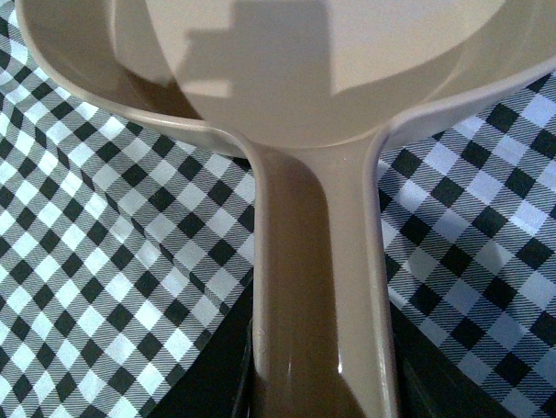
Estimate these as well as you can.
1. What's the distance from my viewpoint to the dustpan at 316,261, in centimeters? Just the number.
9.1
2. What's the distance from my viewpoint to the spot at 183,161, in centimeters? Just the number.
17.6
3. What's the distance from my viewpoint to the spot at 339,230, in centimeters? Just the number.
9.1
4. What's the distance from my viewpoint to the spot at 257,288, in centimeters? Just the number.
8.0
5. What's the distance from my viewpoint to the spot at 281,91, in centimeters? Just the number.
15.9
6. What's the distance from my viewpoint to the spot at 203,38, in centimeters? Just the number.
16.9
